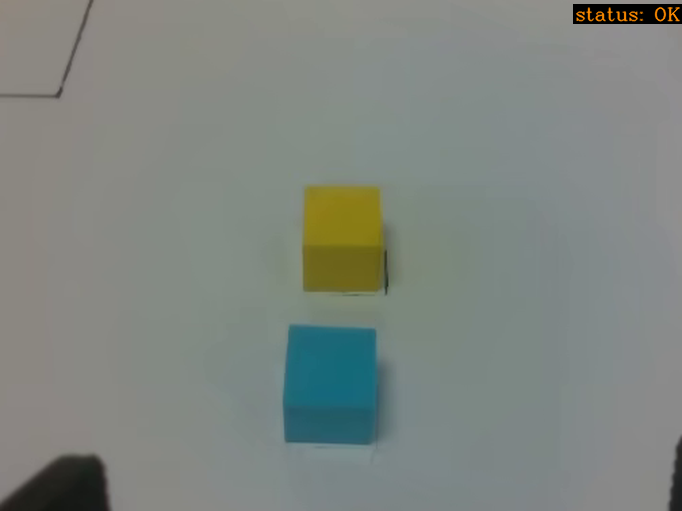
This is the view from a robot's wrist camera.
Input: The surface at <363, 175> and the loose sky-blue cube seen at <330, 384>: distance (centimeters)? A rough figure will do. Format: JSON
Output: {"value_cm": 14}
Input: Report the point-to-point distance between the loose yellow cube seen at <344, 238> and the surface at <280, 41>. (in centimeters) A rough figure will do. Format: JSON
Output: {"value_cm": 18}
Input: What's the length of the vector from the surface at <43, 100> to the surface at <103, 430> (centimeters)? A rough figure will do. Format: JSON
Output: {"value_cm": 20}
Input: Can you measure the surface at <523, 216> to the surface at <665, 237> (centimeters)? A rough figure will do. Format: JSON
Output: {"value_cm": 7}
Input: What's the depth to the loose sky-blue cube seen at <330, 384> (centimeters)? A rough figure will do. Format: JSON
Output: {"value_cm": 30}
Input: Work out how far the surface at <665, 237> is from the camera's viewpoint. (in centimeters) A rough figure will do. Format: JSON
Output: {"value_cm": 39}
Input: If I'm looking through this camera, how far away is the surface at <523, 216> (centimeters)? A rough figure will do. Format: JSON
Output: {"value_cm": 39}
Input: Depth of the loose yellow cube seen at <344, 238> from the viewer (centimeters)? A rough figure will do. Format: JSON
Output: {"value_cm": 34}
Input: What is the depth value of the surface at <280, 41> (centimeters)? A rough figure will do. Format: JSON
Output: {"value_cm": 48}
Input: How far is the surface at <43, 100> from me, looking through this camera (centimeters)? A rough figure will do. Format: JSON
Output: {"value_cm": 44}
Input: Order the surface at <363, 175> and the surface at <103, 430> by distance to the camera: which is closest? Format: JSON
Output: {"value": "surface at <103, 430>"}
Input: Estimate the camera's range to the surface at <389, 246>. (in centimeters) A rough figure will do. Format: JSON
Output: {"value_cm": 38}
